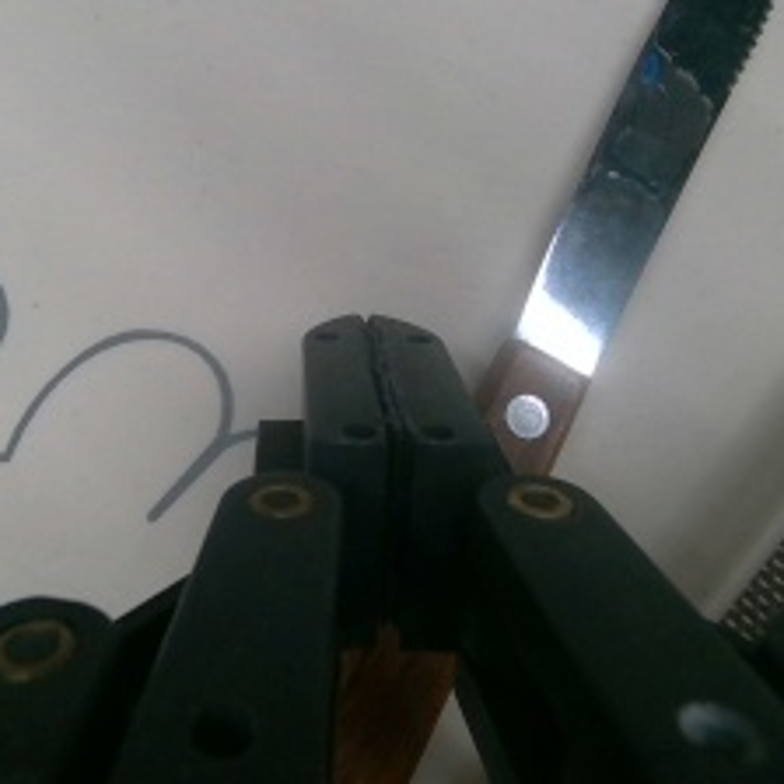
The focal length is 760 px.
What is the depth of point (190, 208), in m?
0.117
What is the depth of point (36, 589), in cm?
10.7
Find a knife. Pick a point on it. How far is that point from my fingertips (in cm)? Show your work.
Where the fingertips would meet: at (363, 408), depth ~ 11.2 cm
Knife: at (694, 57), depth ~ 11.8 cm
Forward = object depth - fingertip depth = 11.8 - 11.2 = 0.6 cm
Right of the fingertips ~ 5.2 cm
Down from the fingertips ~ -5.4 cm
Total distance = sqrt(forward**2 + right**2 + down**2) = sqrt(0.6**2 + 5.2**2 + (-5.4)**2) = 7.5 cm
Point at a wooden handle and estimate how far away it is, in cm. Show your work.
Location: (533, 390)
Edges: (480, 388), (565, 430)
Size in the image = sqrt((565 - 480)**2 + (430 - 388)**2) = 95 px
Real size ~ 1.4 cm
Distance from the camera = focal length * real size / size in the image = 760 * 1.4 / 95 = 11.2 cm
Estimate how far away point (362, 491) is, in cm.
7.5
